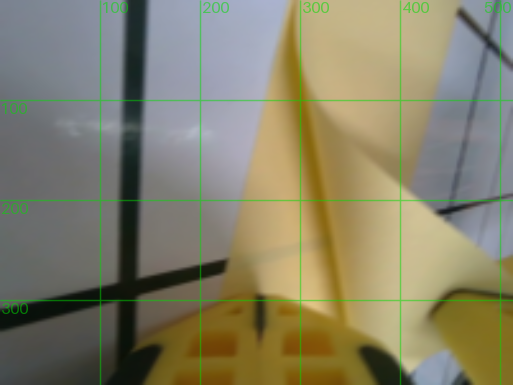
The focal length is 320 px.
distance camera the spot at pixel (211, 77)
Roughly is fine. ~7 cm.
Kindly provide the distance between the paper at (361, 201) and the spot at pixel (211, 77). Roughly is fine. ~5 cm.
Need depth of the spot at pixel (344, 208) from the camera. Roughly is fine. ~9 cm.
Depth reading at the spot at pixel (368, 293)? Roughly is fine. ~10 cm.
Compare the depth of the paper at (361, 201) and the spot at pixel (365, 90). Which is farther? The spot at pixel (365, 90).
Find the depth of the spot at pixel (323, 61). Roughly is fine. ~9 cm.
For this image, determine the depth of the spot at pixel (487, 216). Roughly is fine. ~27 cm.
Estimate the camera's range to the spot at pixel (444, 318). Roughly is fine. ~10 cm.
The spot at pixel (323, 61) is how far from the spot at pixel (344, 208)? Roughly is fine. ~4 cm.
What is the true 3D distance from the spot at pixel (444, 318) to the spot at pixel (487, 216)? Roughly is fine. ~23 cm.
